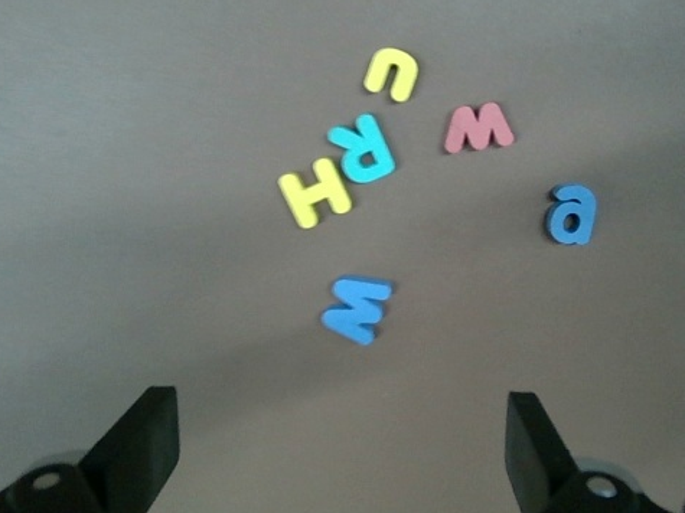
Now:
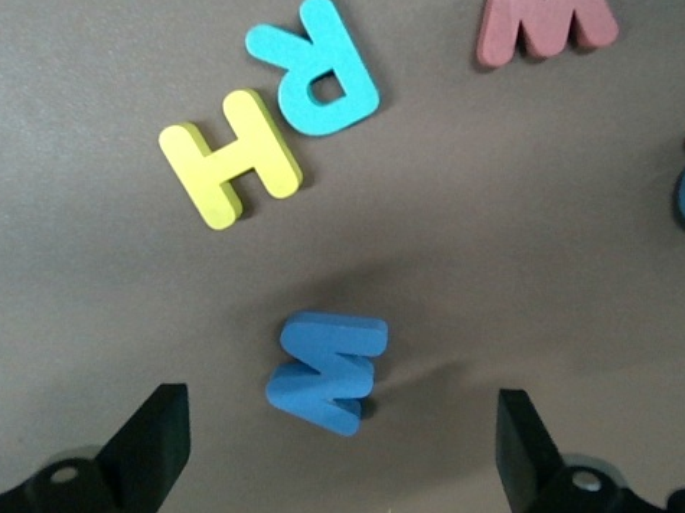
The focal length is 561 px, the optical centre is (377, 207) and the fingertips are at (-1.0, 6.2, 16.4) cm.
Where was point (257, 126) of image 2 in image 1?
[330, 176]
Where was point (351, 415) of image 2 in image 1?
[368, 333]
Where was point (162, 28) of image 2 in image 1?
[283, 124]
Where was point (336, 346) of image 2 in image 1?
[363, 294]
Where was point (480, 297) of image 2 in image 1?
[441, 270]
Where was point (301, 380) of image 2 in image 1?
[342, 312]
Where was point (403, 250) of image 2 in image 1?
[401, 243]
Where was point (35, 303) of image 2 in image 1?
[195, 260]
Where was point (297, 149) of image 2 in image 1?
[350, 189]
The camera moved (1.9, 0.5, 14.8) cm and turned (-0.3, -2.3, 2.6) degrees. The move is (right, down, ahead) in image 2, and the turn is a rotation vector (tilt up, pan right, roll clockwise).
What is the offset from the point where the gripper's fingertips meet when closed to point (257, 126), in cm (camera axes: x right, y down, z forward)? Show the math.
Same point in image 1: (330, 176)
Lens distortion: small
Corrected for the turn = (330, 176) rotated by (0.3, 2.3, -2.6) degrees = (351, 175)
Disparity in x = 351 - 257 = 94 px
Pixels from centre = 351 - 377 = -26 px
Depth = (focal length * move right - pixels from centre * move ahead) / disparity = (561 * 1.9 - (-26) * 14.8) / 94 = (1065.9 - (-384.8)) / 94 = 1450.7 / 94 = 15.4 cm
Right of the camera = (x - centre x) * depth / focal length = (257 - 377) * 15.4 / 561 = -3.3 cm
Down from the camera = (y - centre y) * depth / focal length = (126 - 207) * 15.4 / 561 = -2.2 cm
Offset = (right, down, depth) - fingertips = (-3.3, -2.2, 15.4) - (-1.0, 6.2, 16.4) = (-2.3, -8.4, -1.0) cm
Would the fingertips close on that exact spot? no
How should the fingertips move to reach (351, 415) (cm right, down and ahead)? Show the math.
Same point in image 1: (368, 333)
Lens distortion: small
Corrected for the turn = (368, 333) rotated by (0.3, 2.3, -2.6) degrees = (396, 330)
Disparity in y = 330 - 415 = -85 px
Pixels from centre = 330 - 207 = 123 px
Depth = (focal length * move down - pixels from centre * move ahead) / disparity = (561 * 0.5 - 123 * 14.8) / (-85) = (280.5 - 1820.4) / (-85) = -1539.9 / (-85) = 18.1 cm
Right of the camera = (x - centre x) * depth / focal length = (351 - 377) * 18.1 / 561 = -0.8 cm
Down from the camera = (y - centre y) * depth / focal length = (415 - 207) * 18.1 / 561 = 6.7 cm
Offset = (right, down, depth) - fingertips = (-0.8, 6.7, 18.1) - (-1.0, 6.2, 16.4) = (0.2, 0.5, 1.7) cm
Would the fingertips close on that exact spot? no
